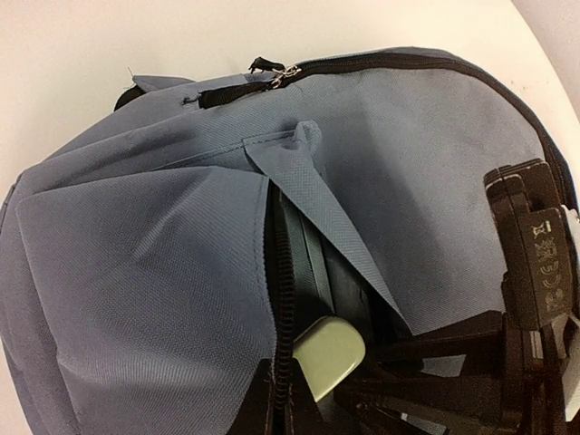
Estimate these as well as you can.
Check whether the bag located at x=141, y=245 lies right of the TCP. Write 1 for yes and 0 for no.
0
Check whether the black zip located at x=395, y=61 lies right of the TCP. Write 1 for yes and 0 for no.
1
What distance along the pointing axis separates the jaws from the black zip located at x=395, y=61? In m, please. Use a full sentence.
For the fingertips to be even with the black zip located at x=395, y=61, the arm must advance 0.151m.
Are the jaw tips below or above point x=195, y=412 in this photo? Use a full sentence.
In the photo, the jaw tips are above point x=195, y=412.
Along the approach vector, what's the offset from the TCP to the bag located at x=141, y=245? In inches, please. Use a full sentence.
Projected onto the approach axis, the distance from the fingertips to the bag located at x=141, y=245 comes to 2.0in.
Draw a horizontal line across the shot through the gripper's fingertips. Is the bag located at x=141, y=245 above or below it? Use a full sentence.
In the shot, the bag located at x=141, y=245 is above the gripper's fingertips.
